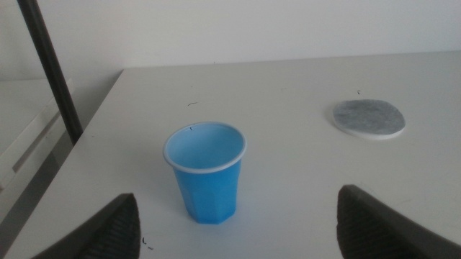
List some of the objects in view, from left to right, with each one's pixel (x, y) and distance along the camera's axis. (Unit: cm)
1. black metal pole: [30, 10]; 38.2 cm
2. blue plastic cup: [204, 159]; 33.9 cm
3. grey round lid: [368, 119]; 43.6 cm

